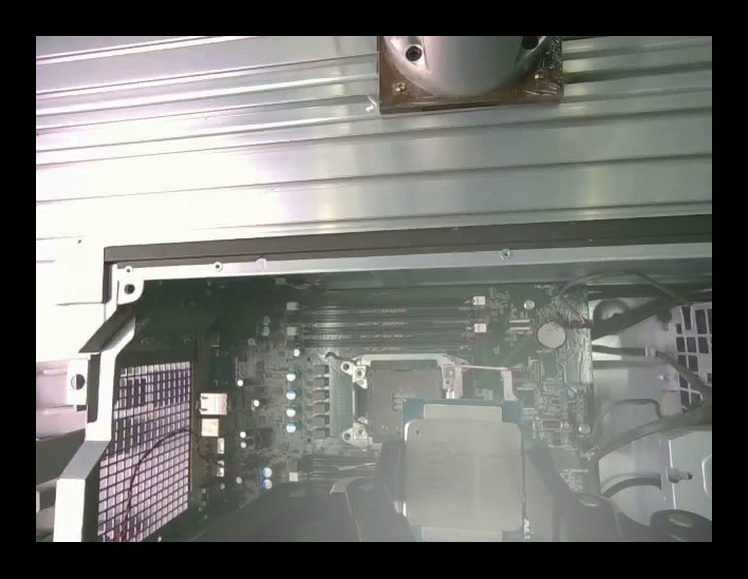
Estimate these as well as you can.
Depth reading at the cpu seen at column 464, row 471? 14.4 cm.
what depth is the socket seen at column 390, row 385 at 33.2 cm.
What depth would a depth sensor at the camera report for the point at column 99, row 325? 21.7 cm.
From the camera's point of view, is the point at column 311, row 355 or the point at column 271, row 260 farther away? The point at column 311, row 355.
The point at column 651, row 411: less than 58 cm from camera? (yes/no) Yes.
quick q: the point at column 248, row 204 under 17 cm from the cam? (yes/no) No.
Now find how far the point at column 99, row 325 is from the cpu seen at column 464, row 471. 19.4 cm.
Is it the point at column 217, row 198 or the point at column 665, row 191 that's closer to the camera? The point at column 665, row 191.
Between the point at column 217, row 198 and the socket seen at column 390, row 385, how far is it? 24.0 cm.
